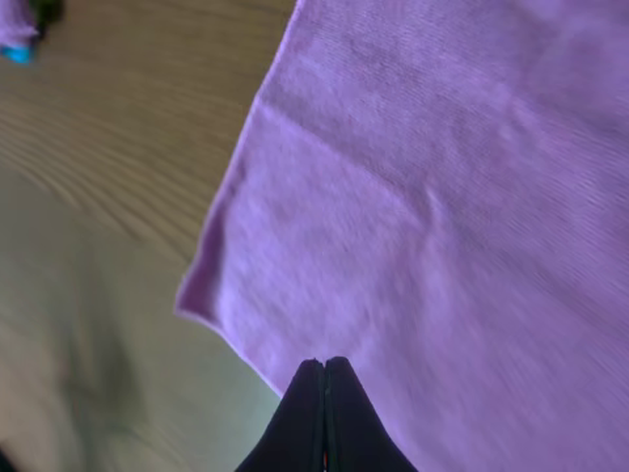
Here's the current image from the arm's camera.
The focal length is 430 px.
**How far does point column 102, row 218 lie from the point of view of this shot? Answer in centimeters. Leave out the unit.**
40.6

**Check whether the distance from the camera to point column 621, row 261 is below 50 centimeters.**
Yes.

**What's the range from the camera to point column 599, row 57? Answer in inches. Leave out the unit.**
7.3

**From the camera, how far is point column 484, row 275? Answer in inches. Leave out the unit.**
8.7

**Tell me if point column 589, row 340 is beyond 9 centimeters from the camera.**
Yes.

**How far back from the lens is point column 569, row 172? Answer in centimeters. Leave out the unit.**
19.5

